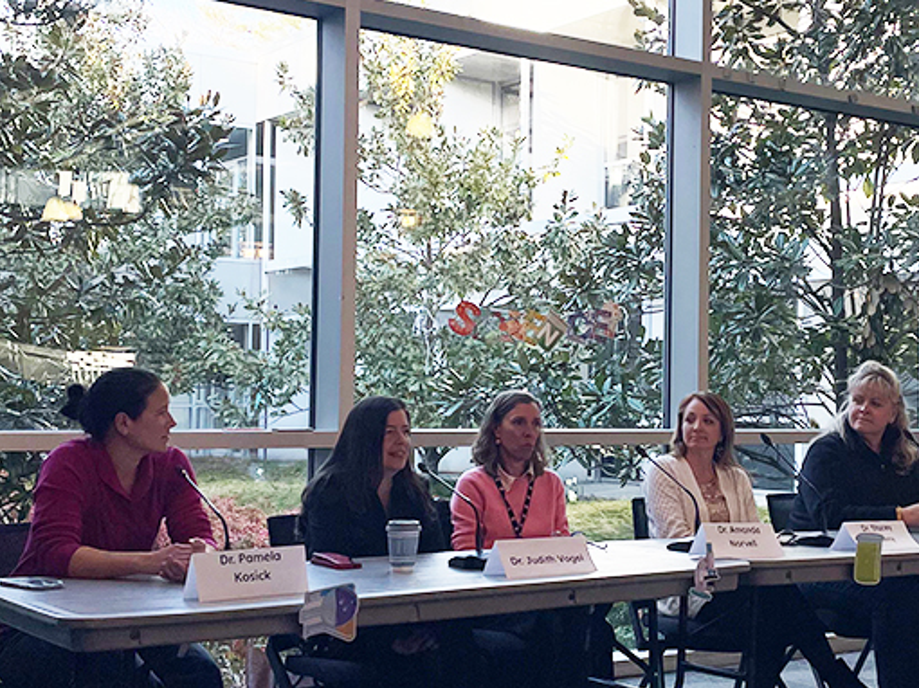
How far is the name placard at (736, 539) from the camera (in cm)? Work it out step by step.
Opposite edges: (691, 547), (782, 547)
Real size across the view ≈ 22.5 cm
Size in pixels = 782 − 691 = 91 px
Focal length ≈ 1370 px
Depth = focal length × real size / size in pixels = 1370 × 22.5 / 91 = 338.7 cm
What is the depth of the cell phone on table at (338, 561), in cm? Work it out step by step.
Opposite edges: (311, 555), (360, 567)
Real size across the view ≈ 11.2 cm
Size in pixels = √((360 − 311)² + (567 − 555)²) = 50 px
Depth = focal length × real size / size in pixels = 1370 × 11.2 / 50 = 306.9 cm
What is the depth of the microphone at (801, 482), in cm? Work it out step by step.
Opposite edges: (764, 433), (798, 530)
Real size across the view ≈ 32.8 cm
Size in pixels = √((798 − 764)² + (530 − 433)²) = 103 px
Depth = focal length × real size / size in pixels = 1370 × 32.8 / 103 = 436.3 cm
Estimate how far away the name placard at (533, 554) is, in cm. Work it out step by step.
Opposite edges: (485, 563), (591, 555)
Real size across the view ≈ 23.6 cm
Size in pixels = √((591 − 485)² + (563 − 555)²) = 106 px
Depth = focal length × real size / size in pixels = 1370 × 23.6 / 106 = 305.0 cm
